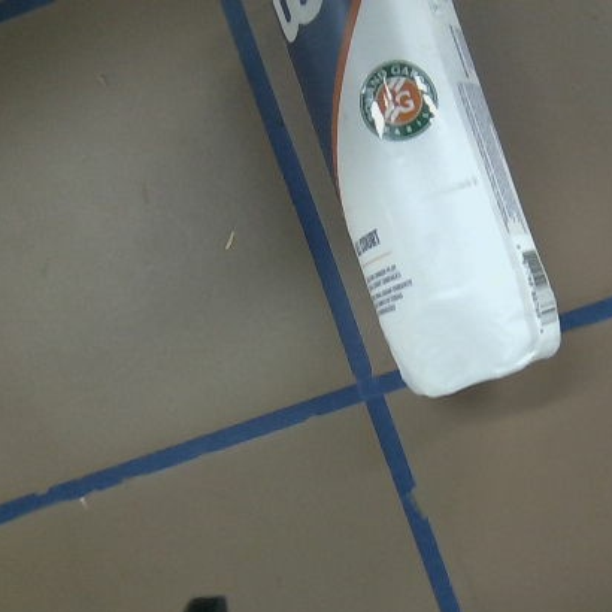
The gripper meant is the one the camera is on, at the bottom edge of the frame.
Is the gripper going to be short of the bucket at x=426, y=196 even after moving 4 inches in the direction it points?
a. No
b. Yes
b
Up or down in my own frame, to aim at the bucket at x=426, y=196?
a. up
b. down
a
